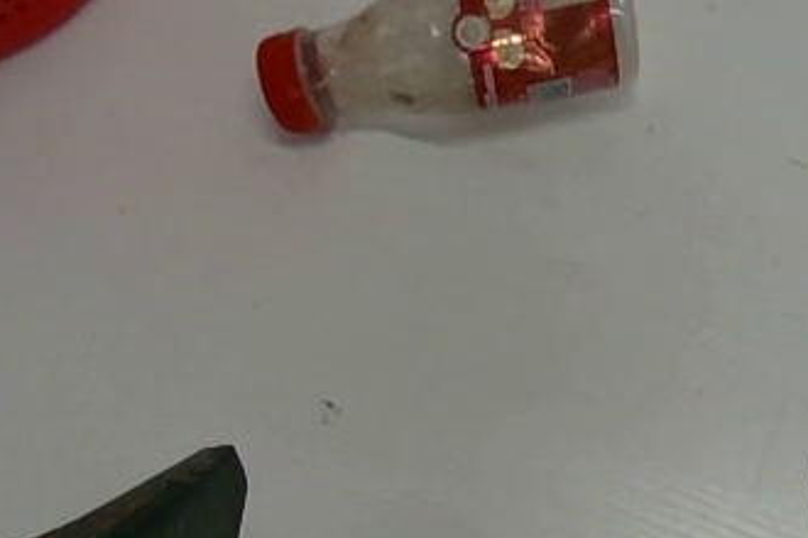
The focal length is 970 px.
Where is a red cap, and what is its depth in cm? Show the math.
Location: (290, 99)
Edge pixels: (277, 36), (300, 133)
Size in the image = sqrt((300 - 277)^2 + (133 - 36)^2) = 100 px
Real size ≈ 3.8 cm
Depth = focal length * real size / size in the image = 970 * 3.8 / 100 = 36.9 cm
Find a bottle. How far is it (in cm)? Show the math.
Location: (512, 30)
Edge pixels: (271, 109), (630, 0)
Size in the image = sqrt((630 - 271)^2 + (109 - 0)^2) = 375 px
Real size ≈ 14.5 cm
Depth = focal length * real size / size in the image = 970 * 14.5 / 375 = 37.5 cm
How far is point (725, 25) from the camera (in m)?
0.406
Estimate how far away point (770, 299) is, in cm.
36.5
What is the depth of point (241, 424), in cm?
36.7
